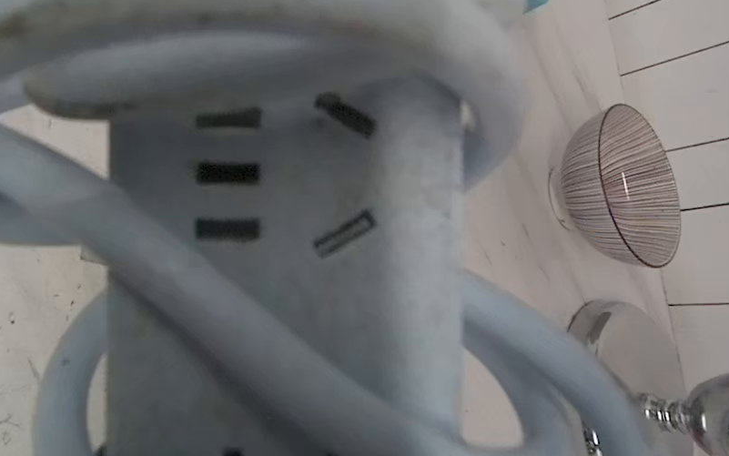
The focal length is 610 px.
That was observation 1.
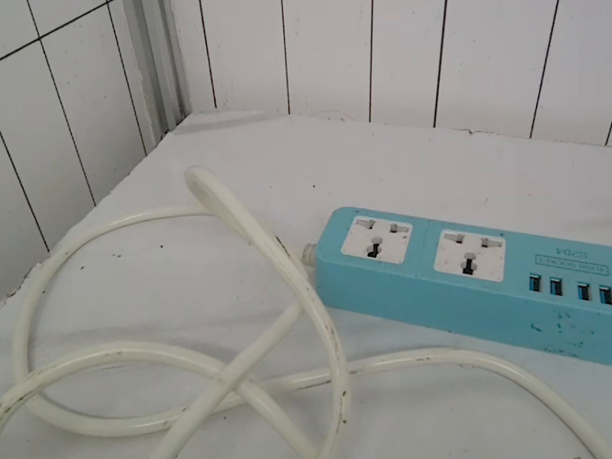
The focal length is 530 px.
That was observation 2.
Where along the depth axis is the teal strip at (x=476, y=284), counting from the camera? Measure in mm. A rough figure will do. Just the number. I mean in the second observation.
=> 253
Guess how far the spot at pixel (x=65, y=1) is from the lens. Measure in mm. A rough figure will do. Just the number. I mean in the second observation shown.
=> 393
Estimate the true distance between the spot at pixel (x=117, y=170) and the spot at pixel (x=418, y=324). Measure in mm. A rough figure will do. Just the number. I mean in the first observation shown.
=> 41
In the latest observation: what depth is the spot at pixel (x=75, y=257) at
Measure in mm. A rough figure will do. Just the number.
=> 331
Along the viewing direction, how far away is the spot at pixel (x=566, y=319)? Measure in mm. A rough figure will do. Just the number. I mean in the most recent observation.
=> 245
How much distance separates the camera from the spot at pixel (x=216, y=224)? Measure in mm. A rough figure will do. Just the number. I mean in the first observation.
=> 74
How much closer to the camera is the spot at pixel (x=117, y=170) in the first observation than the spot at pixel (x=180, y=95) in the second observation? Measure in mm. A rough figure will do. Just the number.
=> 418
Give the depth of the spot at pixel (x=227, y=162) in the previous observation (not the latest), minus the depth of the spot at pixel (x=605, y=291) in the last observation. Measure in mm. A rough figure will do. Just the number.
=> -180
